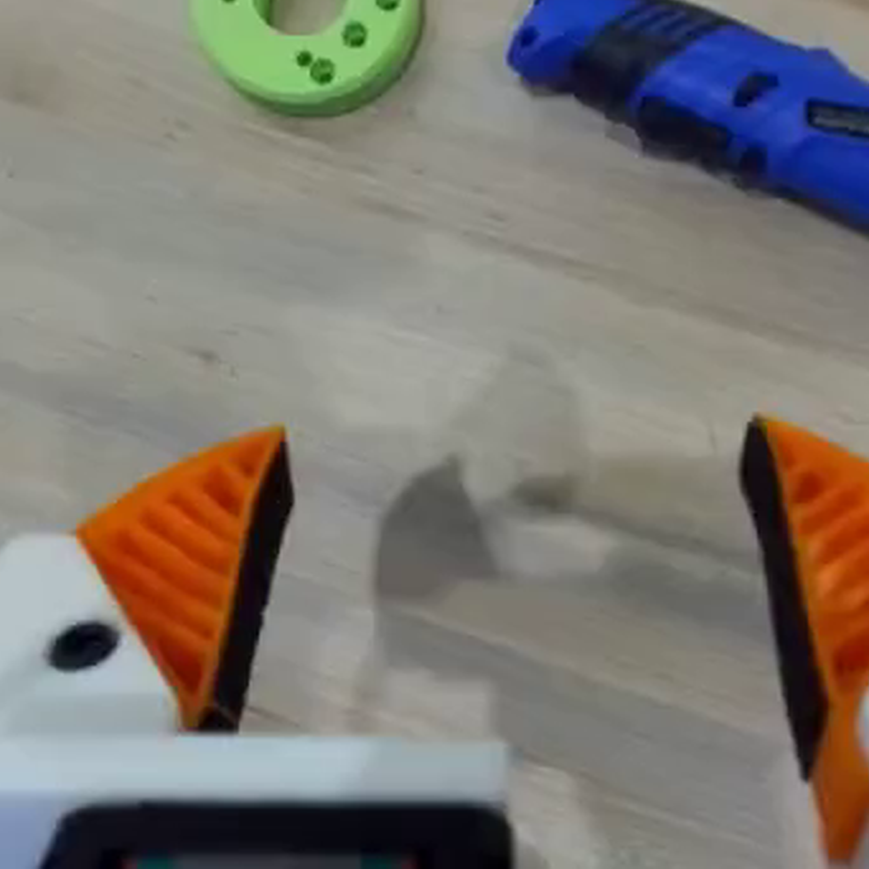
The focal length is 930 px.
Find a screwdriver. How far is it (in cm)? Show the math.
Position in the image: (740, 102)
Edge pixels: (788, 193), (838, 63)
Apparent size = √((838 − 788)² + (193 − 63)²) = 139 px
Real size ≈ 4.8 cm
Depth = focal length × real size / apparent size = 930 × 4.8 / 139 = 32.1 cm
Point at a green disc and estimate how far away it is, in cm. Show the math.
Position in the image: (311, 72)
Edge pixels: (196, 34), (417, 34)
Apparent size = 417 − 196 = 221 px
Real size ≈ 8.6 cm
Depth = focal length × real size / apparent size = 930 × 8.6 / 221 = 36.2 cm
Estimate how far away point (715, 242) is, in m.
0.367
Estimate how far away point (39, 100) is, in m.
0.383
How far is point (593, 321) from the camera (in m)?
0.367
